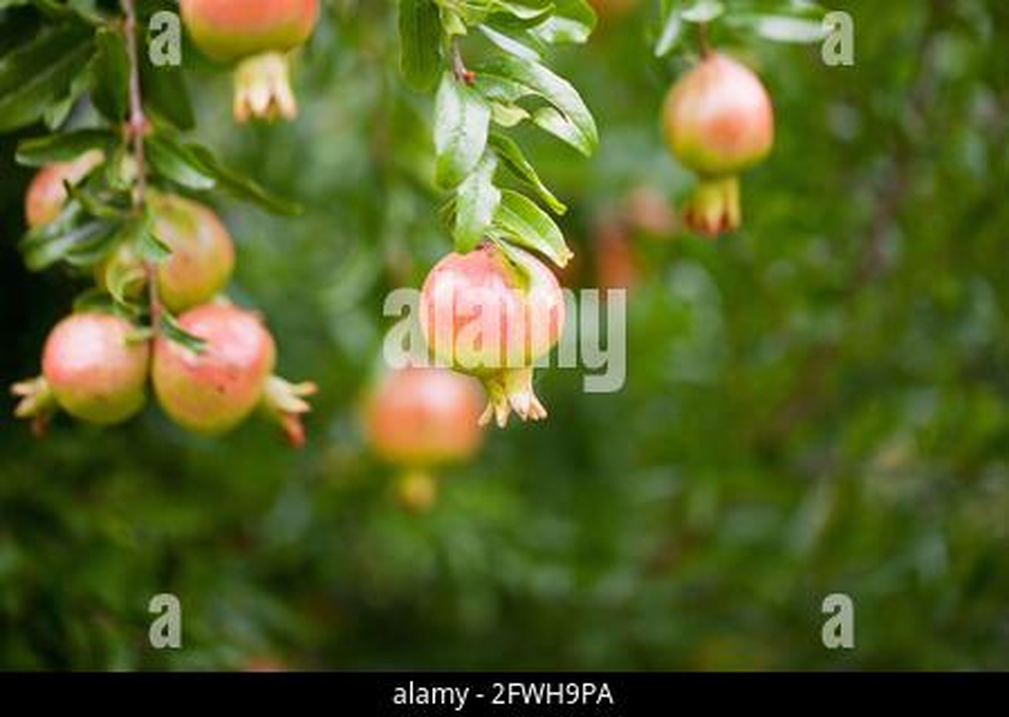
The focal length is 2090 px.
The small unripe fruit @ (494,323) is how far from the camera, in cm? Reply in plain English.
The small unripe fruit @ (494,323) lies at roughly 62.7 cm from the camera.
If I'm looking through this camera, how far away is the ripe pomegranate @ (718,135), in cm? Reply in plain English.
The ripe pomegranate @ (718,135) is at a depth of 74.2 cm.
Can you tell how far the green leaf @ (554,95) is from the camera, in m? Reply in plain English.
From the viewpoint of this photo, the green leaf @ (554,95) is 0.652 m away.
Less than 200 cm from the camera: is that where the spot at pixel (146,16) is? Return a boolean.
True
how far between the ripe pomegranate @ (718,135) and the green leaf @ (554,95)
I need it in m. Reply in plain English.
Measured in 3D, the distance from the ripe pomegranate @ (718,135) to the green leaf @ (554,95) is 0.108 m.
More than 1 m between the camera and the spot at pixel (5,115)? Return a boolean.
False
